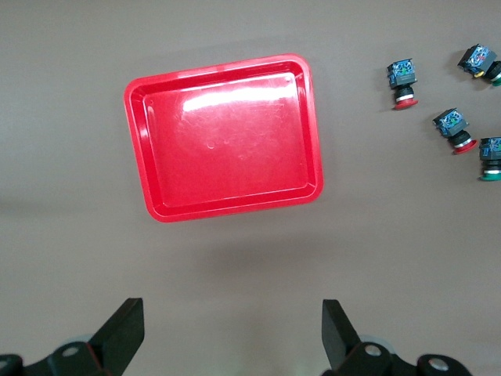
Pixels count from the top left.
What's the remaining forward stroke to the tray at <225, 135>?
Approx. 41.4 cm
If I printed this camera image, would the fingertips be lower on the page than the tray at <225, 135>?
Yes
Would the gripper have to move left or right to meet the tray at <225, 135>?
Left
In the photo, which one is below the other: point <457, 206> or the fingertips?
The fingertips
